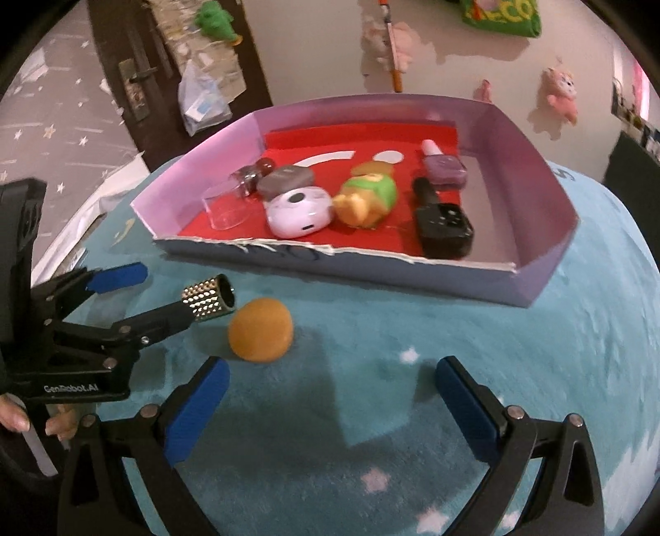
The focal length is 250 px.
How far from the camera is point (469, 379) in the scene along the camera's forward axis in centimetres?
8.2

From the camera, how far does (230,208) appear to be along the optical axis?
201 millimetres

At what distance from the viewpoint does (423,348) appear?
119mm

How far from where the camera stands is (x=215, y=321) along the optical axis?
155mm

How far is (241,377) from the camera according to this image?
12.8 centimetres

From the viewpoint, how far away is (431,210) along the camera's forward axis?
14.6 cm

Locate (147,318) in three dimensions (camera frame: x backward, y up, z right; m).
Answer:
(-0.103, -0.016, -0.093)

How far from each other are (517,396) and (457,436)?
0.124ft

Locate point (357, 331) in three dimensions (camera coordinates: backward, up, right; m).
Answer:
(-0.133, -0.024, 0.014)

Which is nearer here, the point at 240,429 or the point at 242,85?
the point at 240,429

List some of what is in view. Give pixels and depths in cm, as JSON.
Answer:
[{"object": "box", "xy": [413, 272], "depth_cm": 11.8}, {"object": "cylinder", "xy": [208, 303], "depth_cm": 13.9}, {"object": "ball", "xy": [261, 330], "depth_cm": 12.5}]

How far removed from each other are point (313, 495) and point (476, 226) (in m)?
0.20

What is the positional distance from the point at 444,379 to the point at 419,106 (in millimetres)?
270

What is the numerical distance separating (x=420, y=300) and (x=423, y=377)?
0.04 m

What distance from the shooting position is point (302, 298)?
0.15m

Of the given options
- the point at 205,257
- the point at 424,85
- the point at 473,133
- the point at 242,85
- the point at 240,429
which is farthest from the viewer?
the point at 242,85

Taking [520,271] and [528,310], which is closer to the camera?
[520,271]

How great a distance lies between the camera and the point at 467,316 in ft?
0.41
